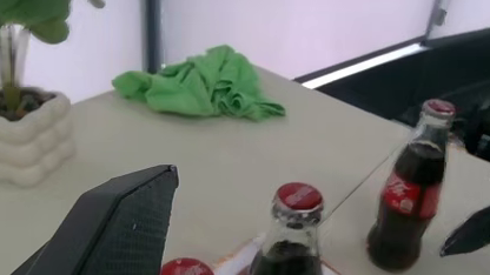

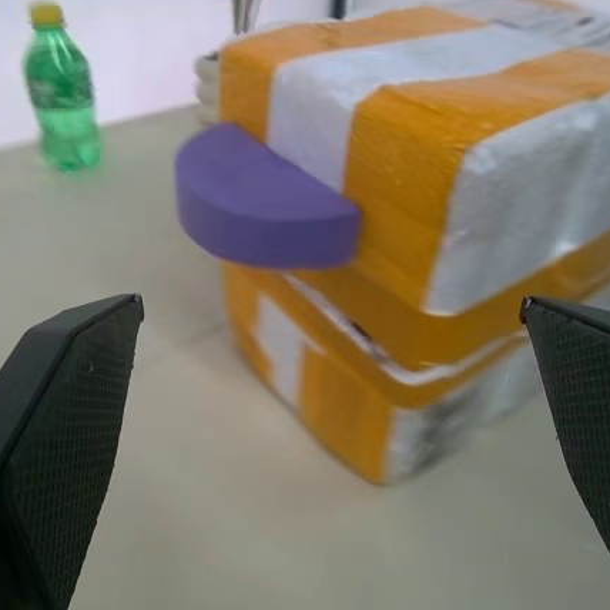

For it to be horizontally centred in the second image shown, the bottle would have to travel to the right.
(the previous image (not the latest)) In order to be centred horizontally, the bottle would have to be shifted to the left.
